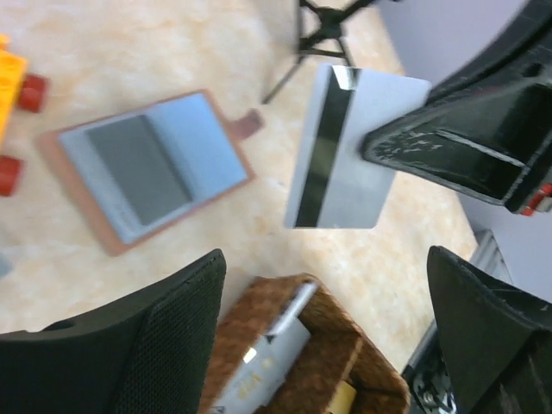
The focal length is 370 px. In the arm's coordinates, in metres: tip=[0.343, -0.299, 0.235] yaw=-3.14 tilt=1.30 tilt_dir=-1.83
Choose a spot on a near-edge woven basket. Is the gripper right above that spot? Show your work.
Near-edge woven basket: at (341, 357)
Going straight down, the gripper lands at: (147, 294)
Error right in the picture ≈ 0.164 m
Error up in the picture ≈ -0.051 m
Picture right, in the arm's axes = (cos(yaw), sin(yaw)) = (cos(-3.14), sin(-3.14)) = (-1.000, -0.002)
Picture up, in the arm's axes = (-sin(yaw), cos(yaw)) = (0.002, -1.000)
Move = error right × picture right + error up × picture up = 0.164 × (-1.000, -0.002) + (-0.051) × (0.002, -1.000) = (-0.164, 0.051) m
New position = tip + move = (0.343, -0.299) + (-0.164, 0.051) = (0.179, -0.248) m
Length of the move = √((-0.164)² + 0.051²) = 0.172 m
Lined up (within 0.02 m)? 0.172 ≥ 0.02, so no
